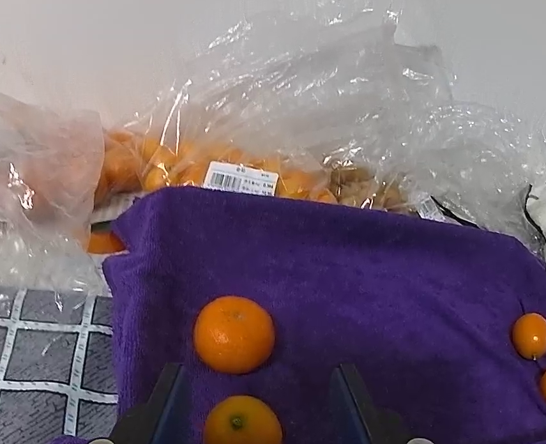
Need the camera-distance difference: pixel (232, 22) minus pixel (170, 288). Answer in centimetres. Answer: around 12.7 centimeters
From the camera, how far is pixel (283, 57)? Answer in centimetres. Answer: around 33.8 centimeters
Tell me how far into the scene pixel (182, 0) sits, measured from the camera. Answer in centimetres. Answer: around 31.0 centimeters
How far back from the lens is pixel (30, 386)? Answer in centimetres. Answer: around 14.9 centimeters
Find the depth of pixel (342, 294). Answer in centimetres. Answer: around 25.9 centimeters
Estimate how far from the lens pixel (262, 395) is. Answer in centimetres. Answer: around 17.9 centimeters
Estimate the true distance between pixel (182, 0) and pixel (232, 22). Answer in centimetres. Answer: around 5.0 centimeters
